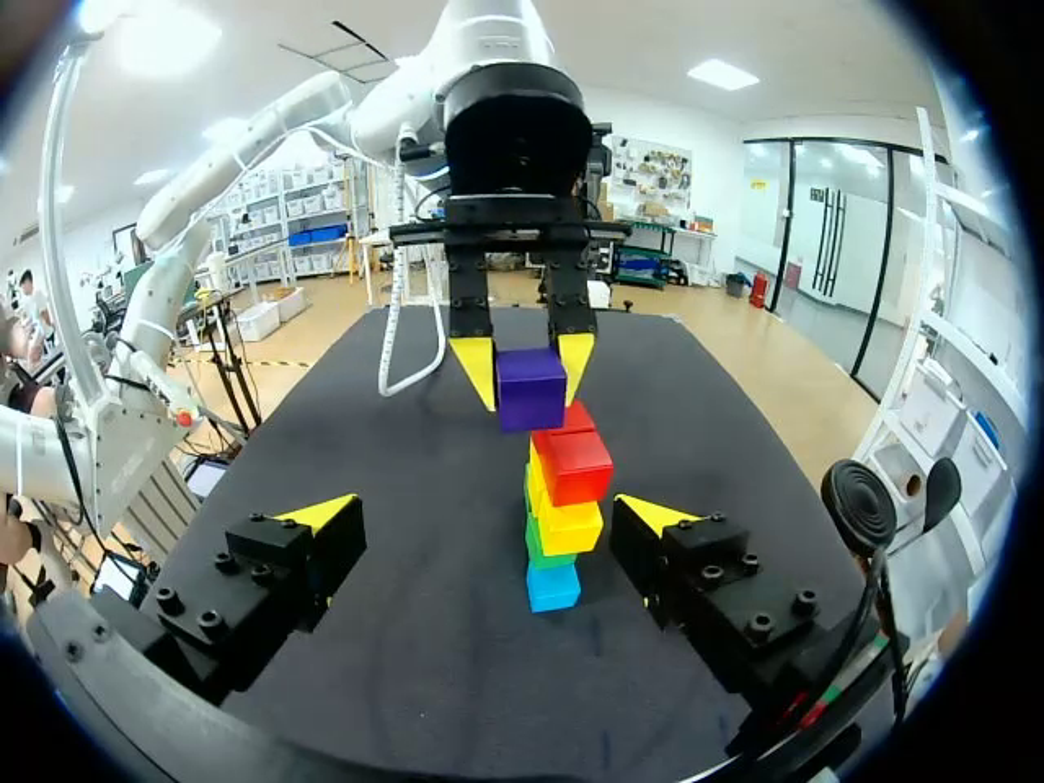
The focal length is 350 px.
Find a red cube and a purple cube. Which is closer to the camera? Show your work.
Red cube: pixel (575, 457), depth: about 17.7 cm
Purple cube: pixel (530, 376), depth: about 15.2 cm
Compare the depths: 15.2 < 17.7
Closer to the camera: purple cube
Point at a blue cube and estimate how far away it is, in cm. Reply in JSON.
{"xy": [552, 586], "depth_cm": 19.3}
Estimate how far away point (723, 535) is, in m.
0.061
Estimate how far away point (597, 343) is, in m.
0.566
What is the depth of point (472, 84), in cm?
10.8
